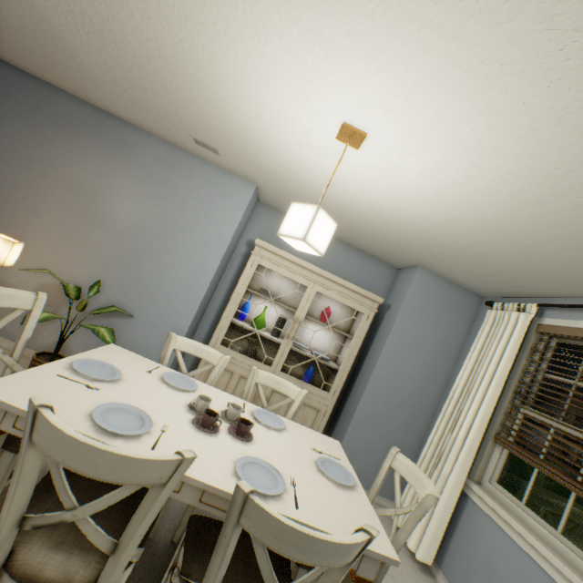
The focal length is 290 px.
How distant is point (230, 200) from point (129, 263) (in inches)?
46.6

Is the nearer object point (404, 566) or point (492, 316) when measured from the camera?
point (404, 566)

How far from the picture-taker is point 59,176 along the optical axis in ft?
9.40

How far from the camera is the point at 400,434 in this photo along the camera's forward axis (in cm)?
313

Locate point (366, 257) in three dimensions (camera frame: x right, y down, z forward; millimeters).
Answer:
(945, -430, 3666)

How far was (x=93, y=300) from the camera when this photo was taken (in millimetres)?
2875

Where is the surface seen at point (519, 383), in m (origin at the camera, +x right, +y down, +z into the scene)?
(1.94, 0.78, 2.47)

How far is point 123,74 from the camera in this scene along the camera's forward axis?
6.83 ft

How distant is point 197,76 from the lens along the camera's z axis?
1.73 meters

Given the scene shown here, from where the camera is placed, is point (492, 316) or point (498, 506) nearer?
point (498, 506)

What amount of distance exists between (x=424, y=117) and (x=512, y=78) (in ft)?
1.16

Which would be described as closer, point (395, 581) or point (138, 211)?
point (395, 581)

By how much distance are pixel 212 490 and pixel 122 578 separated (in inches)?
15.1

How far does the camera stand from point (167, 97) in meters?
2.13

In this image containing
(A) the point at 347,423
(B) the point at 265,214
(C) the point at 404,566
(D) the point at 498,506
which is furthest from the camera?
(B) the point at 265,214

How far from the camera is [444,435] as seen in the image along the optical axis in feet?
8.70

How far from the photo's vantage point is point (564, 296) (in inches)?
92.8

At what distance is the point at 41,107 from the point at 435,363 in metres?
4.80

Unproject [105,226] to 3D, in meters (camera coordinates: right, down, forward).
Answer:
(-1.85, -0.65, 2.90)

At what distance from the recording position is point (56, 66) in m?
2.44

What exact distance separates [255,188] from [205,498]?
2.68m

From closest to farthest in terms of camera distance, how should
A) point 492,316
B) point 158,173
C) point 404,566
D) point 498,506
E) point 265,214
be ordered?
1. point 498,506
2. point 404,566
3. point 492,316
4. point 158,173
5. point 265,214

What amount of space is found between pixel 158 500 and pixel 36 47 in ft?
10.8
